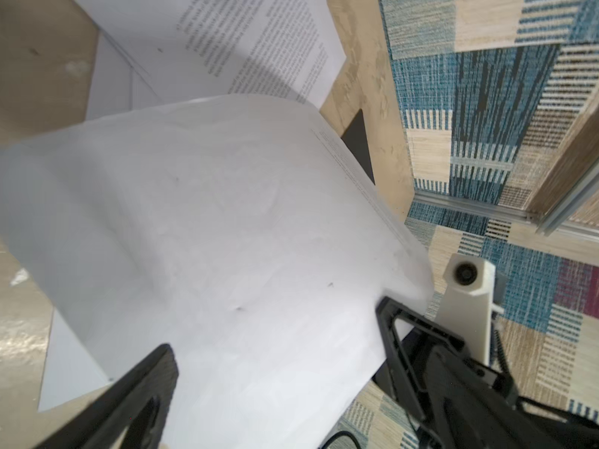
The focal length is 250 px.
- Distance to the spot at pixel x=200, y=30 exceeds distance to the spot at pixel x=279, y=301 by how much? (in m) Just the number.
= 0.033
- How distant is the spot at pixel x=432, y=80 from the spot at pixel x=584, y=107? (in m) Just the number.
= 0.259
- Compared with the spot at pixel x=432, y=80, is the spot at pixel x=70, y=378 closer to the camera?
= yes
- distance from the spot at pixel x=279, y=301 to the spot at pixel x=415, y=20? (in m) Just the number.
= 0.499
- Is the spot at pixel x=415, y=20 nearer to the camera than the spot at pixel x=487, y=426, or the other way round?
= spot at pixel x=487, y=426
